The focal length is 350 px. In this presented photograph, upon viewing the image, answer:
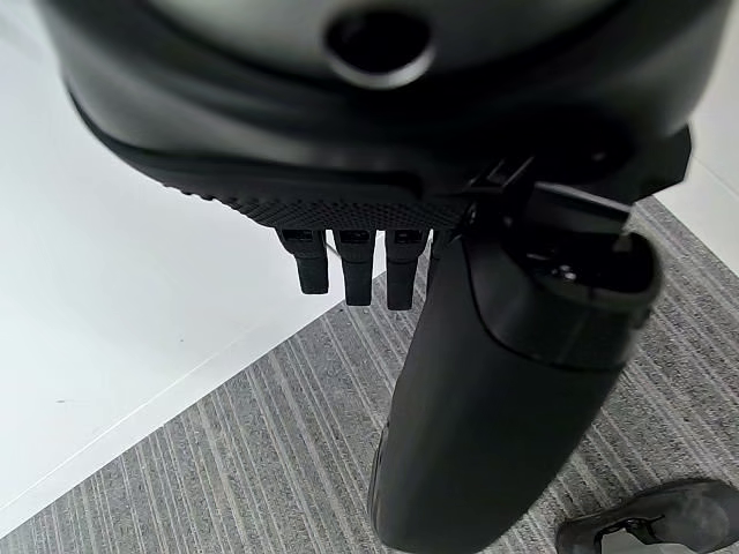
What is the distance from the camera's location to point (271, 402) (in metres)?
0.540

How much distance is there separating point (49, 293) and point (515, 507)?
47.7cm

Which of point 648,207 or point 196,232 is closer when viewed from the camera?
point 196,232

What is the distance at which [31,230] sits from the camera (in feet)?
1.028

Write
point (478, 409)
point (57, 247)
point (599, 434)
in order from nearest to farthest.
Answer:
point (478, 409)
point (57, 247)
point (599, 434)

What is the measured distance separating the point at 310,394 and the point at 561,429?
0.500 meters

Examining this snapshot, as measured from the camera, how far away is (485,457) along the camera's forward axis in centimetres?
7.0

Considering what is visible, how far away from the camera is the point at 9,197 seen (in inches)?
11.33

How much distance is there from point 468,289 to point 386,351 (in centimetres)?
45.1

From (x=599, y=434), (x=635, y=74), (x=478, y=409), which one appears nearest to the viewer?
(x=635, y=74)

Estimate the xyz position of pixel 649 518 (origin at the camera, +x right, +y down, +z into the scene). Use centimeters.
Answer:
(27.6, 24.0, 36.6)

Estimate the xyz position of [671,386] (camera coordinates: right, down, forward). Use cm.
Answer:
(32.3, 10.8, 39.7)

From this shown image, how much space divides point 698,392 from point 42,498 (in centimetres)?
105.1

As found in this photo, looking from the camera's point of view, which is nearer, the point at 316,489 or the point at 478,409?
the point at 478,409

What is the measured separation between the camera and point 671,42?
38 millimetres

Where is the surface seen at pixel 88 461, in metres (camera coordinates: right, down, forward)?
(-0.516, 0.295, 0.600)

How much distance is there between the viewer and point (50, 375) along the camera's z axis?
43.9cm

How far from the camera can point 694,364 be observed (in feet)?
1.297

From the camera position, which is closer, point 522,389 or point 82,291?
point 522,389

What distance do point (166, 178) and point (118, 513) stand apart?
2.508 ft

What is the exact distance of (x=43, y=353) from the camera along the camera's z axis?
0.411 meters

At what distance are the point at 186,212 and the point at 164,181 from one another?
325 mm

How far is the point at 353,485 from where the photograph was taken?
1.553 feet
